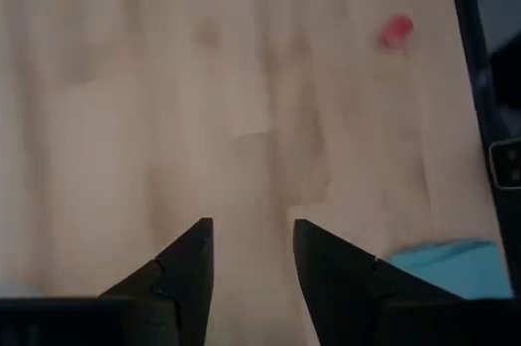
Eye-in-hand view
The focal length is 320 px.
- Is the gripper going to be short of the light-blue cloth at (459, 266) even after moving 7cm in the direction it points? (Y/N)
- Y
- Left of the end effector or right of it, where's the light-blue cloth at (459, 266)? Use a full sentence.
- Horizontally, the light-blue cloth at (459, 266) is offset from the gripper to the right.
